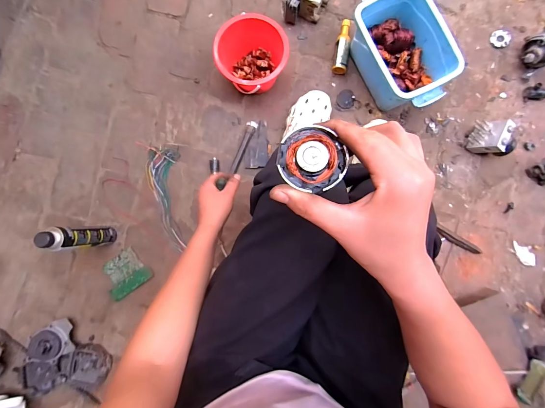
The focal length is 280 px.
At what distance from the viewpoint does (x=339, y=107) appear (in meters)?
0.795

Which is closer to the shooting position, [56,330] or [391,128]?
[391,128]

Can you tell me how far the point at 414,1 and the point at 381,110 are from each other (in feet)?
0.869

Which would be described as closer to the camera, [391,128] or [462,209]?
[391,128]

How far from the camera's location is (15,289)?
0.834 metres

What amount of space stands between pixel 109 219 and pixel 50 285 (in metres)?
0.231

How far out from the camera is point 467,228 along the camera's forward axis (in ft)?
2.561

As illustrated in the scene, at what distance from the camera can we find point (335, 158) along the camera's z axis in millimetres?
209

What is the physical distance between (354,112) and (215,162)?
419 millimetres

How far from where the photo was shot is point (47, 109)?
842mm

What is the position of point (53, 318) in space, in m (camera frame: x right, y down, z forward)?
(-0.590, 0.309, 0.826)

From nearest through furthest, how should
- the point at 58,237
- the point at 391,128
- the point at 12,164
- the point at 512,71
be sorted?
the point at 391,128 < the point at 58,237 < the point at 512,71 < the point at 12,164

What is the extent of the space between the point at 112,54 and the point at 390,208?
94.8 centimetres

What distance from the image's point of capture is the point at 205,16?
82.1cm

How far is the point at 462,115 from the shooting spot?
0.784m

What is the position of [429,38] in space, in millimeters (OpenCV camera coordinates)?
(402, -425, 687)

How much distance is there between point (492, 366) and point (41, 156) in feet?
3.537

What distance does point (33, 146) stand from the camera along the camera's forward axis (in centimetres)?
84.2

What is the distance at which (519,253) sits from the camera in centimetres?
77.4

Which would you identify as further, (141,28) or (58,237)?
(141,28)

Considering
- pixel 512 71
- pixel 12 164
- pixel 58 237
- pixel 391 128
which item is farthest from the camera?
pixel 12 164

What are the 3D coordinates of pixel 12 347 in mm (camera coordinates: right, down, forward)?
(-700, 388, 836)

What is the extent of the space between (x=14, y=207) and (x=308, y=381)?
0.922 meters
